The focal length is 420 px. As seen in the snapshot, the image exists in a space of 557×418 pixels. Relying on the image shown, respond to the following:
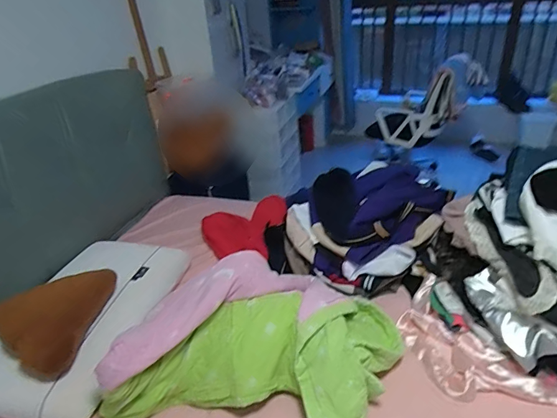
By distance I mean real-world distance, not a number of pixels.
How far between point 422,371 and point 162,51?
1.94m

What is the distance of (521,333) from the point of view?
41.27 inches

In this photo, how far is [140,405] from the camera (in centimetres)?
103.9

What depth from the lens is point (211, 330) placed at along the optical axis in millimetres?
1075

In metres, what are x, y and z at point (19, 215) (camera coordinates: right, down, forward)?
(-0.850, 0.023, 1.420)

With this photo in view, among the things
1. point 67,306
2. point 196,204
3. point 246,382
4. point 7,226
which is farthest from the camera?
point 196,204

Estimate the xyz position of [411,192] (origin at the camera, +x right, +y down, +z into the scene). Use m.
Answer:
(0.508, -0.062, 1.587)

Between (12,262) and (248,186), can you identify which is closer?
(12,262)

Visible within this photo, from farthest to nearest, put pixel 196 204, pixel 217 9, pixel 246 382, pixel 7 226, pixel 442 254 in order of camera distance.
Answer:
pixel 217 9 → pixel 196 204 → pixel 7 226 → pixel 442 254 → pixel 246 382

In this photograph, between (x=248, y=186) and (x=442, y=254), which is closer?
(x=442, y=254)

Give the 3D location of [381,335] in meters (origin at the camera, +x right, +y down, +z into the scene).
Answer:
(0.295, 0.363, 1.188)

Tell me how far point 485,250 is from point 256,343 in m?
0.66

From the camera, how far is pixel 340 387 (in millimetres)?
964

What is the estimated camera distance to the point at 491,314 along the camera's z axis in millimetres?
1098

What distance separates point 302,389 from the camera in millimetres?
1002

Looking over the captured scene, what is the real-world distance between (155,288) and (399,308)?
0.81m

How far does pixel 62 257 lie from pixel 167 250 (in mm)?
426

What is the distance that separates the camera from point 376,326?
1212 mm

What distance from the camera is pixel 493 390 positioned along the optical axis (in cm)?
101.0

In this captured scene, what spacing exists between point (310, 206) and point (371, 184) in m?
0.29

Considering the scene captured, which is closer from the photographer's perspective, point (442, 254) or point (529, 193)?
point (529, 193)

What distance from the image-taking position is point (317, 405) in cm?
96.4

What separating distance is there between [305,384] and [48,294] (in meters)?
0.74
